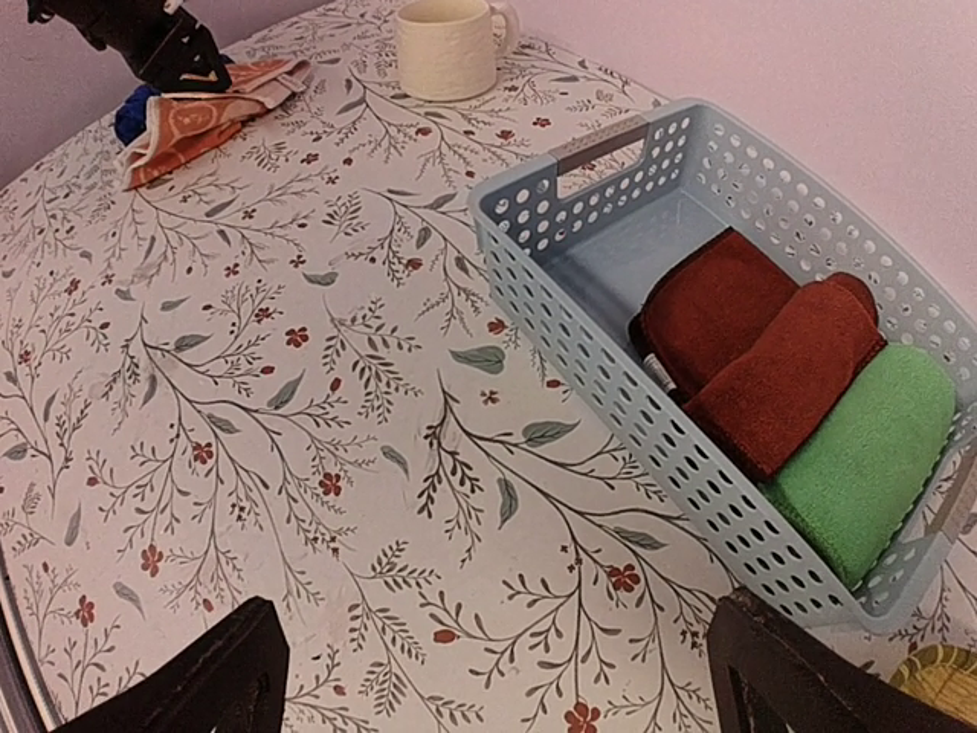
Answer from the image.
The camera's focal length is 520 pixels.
Q: Determine which of the basket at (x=574, y=260) and the cloth at (x=771, y=397) is farther from the gripper's fingertips and name it.
A: The basket.
Q: Would a person carrying the towel at (x=849, y=487) over to the basket at (x=574, y=260) have to move it toward the right or the left side of the photo?
A: Left.
Q: Would advancing the gripper 6 cm along its pointing direction carry the fingertips beyond the point level with the towel at (x=849, y=487)? True or false?
A: False.
Q: Down or up in the picture: which way must the towel at (x=849, y=487) go to end up at the basket at (x=574, y=260)?
A: Up.
